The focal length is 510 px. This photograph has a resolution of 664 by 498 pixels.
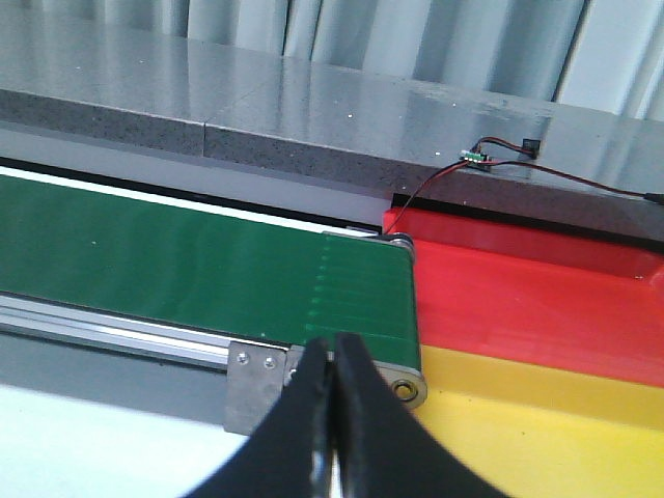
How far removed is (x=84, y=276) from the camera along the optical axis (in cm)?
32.1

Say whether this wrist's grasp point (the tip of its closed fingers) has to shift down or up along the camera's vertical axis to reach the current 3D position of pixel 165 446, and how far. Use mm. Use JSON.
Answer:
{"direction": "down", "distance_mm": 91}

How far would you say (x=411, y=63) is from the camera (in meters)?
1.08

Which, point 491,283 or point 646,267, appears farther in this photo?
point 646,267

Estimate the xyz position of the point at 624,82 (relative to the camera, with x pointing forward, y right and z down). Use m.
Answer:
(1.049, 0.601, -0.314)

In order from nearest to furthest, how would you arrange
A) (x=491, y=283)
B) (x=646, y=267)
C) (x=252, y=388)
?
1. (x=252, y=388)
2. (x=491, y=283)
3. (x=646, y=267)

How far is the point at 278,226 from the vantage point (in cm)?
42.2

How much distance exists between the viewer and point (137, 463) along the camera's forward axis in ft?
0.95

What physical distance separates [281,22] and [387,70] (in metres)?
0.25

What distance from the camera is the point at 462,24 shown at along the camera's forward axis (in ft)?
3.54

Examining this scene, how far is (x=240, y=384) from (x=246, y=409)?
0.02m

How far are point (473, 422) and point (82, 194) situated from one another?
1.150ft

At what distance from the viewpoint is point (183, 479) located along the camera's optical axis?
0.29 meters

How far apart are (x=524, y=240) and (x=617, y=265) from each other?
0.11 metres

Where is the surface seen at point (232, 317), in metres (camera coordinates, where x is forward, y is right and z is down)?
(0.306, -0.057, 0.049)

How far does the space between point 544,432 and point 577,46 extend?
92.9cm

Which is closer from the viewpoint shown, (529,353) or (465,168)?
(529,353)

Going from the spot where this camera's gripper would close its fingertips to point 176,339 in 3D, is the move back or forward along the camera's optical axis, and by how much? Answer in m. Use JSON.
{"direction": "forward", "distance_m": 0.178}

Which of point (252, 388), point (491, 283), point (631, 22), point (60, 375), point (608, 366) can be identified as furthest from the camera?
point (631, 22)

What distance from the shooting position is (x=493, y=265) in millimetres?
567

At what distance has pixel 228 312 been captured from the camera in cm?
31.1

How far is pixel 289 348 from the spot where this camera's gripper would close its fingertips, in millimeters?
179

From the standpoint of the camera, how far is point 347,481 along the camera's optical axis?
8.0cm

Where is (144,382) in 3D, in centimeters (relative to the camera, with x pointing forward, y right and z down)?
(34.5, -12.3, 9.7)

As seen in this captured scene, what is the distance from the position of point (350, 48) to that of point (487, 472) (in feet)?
3.20

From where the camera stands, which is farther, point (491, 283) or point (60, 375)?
point (491, 283)

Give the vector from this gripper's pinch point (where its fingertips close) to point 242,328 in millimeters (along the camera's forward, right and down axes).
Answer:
(182, -53, 21)
